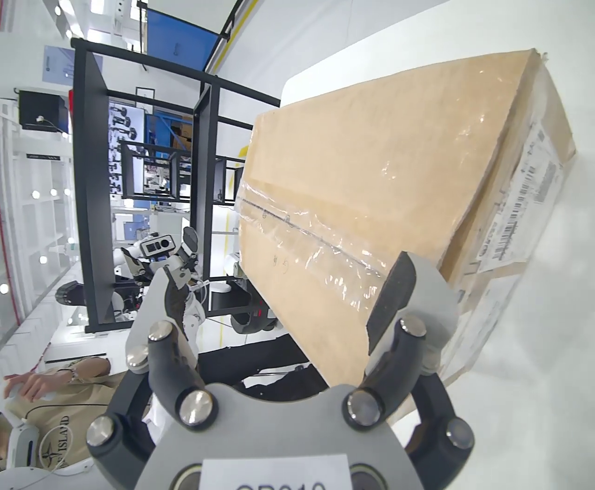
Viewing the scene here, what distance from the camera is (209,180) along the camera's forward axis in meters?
0.75

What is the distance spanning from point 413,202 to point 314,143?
11.5 centimetres

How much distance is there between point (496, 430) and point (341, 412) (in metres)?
0.29

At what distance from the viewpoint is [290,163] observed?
9.52 inches

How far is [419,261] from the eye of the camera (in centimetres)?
8.9

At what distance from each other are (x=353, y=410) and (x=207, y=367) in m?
0.88

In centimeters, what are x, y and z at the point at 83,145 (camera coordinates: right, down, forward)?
(-53.4, -25.3, 54.9)

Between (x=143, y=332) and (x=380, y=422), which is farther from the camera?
(x=143, y=332)

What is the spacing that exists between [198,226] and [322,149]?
0.82 metres

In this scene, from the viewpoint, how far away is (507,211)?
0.380 feet

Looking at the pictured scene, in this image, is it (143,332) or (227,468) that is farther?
(143,332)

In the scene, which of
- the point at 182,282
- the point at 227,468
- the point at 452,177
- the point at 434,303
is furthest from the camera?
the point at 182,282

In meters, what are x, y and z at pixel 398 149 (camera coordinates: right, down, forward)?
(0.066, -0.057, 0.135)

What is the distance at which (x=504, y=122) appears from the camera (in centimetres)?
8.9

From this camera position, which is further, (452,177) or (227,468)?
(452,177)

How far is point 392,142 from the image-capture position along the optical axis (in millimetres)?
138

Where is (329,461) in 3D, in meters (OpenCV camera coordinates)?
(0.008, 0.046, 0.045)

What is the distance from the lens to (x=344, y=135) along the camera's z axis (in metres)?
0.17

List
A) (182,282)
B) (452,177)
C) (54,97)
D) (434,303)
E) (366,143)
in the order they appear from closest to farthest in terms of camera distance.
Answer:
1. (434,303)
2. (452,177)
3. (366,143)
4. (182,282)
5. (54,97)

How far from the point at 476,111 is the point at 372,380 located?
12.5 cm

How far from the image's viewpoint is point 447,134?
110 millimetres

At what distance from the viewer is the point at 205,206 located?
29.79 inches

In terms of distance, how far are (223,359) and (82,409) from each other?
1.430 ft
